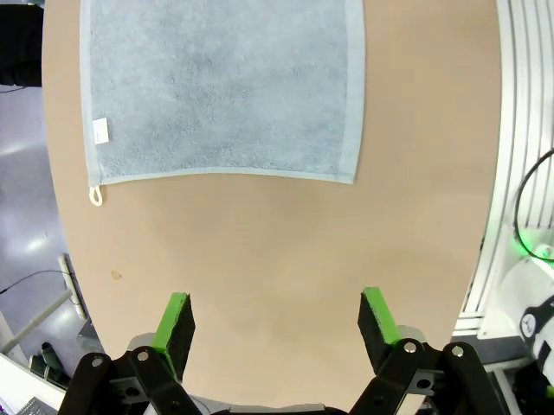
Q: Can you tell me which is farther away, the spot at column 312, row 280 or the spot at column 222, row 346?
[a] the spot at column 312, row 280
[b] the spot at column 222, row 346
A: b
Q: distance camera the spot at column 98, row 35
[a] 30.8cm
[b] 15.1cm
A: a
Q: Report the depth value at the spot at column 28, row 258.
[a] 182.0cm
[b] 312.5cm
A: a
Q: please estimate depth for the spot at column 526, row 105
[a] 36.1cm
[b] 24.1cm
A: a
Q: Which has the lower depth value, the spot at column 79, row 257 or the spot at column 66, row 277?
[a] the spot at column 79, row 257
[b] the spot at column 66, row 277
A: a
Q: Tell me the distance between the spot at column 79, row 257 and the spot at column 526, row 105.
[a] 76.6cm
[b] 43.8cm
A: a
Q: Estimate, in the real 3D scene, the distance from the spot at column 98, row 35 to the spot at column 312, row 280.
[a] 75.0cm
[b] 135.5cm
[c] 41.5cm
A: c
